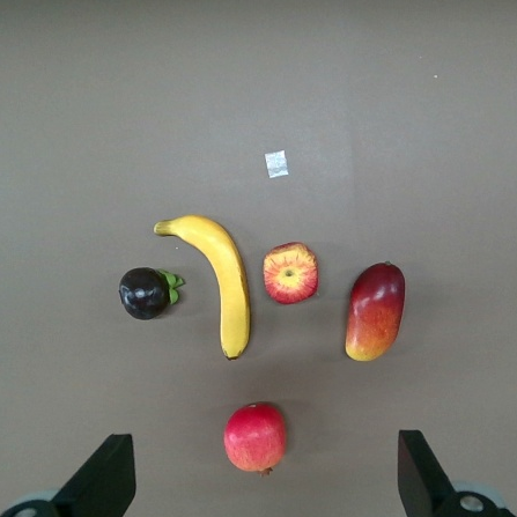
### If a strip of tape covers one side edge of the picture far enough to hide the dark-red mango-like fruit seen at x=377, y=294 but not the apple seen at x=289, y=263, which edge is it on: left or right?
Right

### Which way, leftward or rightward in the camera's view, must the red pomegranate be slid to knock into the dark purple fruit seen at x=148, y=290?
Leftward

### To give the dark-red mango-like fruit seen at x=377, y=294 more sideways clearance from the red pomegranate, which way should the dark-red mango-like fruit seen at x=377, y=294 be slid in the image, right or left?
Right

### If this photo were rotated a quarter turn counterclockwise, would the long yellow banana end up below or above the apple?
Below

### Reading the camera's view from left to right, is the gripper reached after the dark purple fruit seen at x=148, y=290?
Yes

